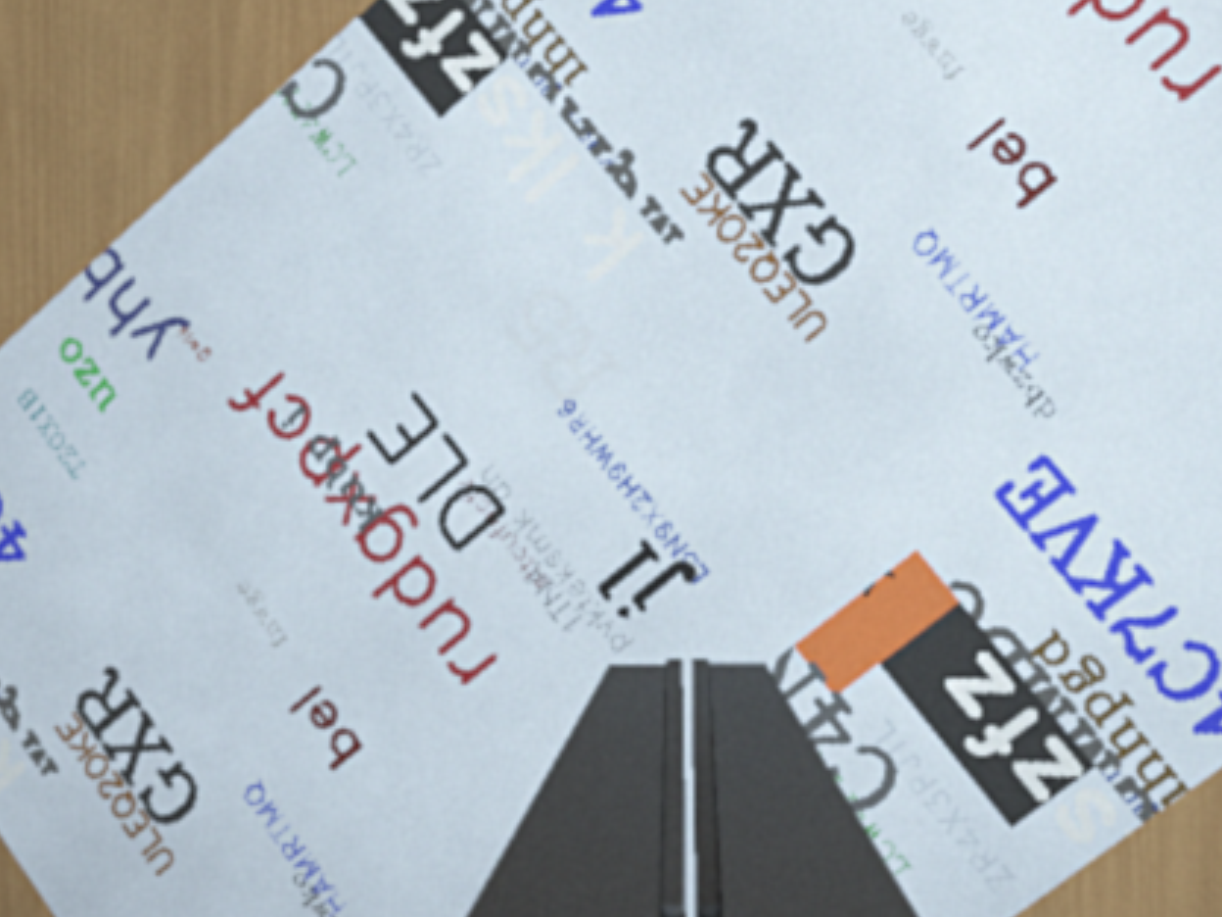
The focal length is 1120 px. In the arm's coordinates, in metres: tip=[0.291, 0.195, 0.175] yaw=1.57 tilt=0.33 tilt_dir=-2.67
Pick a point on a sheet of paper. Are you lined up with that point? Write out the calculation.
Sheet of paper: at (721, 371)
Going straight down, the gripper lands at: (761, 593)
Gap right in the image ≈ -0.007 m
Gap up in the image ≈ 0.041 m
Image right, in the arm's axes = (cos(yaw), sin(yaw)) = (cos(1.57), sin(1.57)) = (0.001, 1.000)
Image up, in the arm's axes = (-sin(yaw), cos(yaw)) = (-1.000, 0.001)
Move = gap right × image right + gap up × image up = -0.007 × (0.001, 1.000) + 0.041 × (-1.000, 0.001) = (-0.041, -0.007) m
New position = tip + move = (0.291, 0.195) + (-0.041, -0.007) = (0.250, 0.188) m
Length of the move = √((-0.041)² + (-0.007)²) = 0.042 m
Lined up (within 0.02 m)? 0.042 ≥ 0.02, so no
